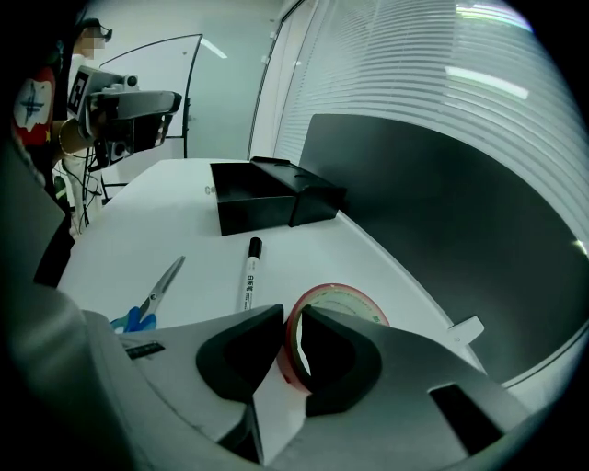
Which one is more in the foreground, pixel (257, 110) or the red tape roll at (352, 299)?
The red tape roll at (352, 299)

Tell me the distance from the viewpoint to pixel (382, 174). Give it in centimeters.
Approx. 22.7cm

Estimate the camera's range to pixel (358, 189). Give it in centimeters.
Approx. 28.1cm

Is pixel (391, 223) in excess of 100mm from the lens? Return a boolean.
True

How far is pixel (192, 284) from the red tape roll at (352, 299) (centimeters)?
Approx. 17.3cm

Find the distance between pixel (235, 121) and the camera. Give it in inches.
Approx. 43.9in

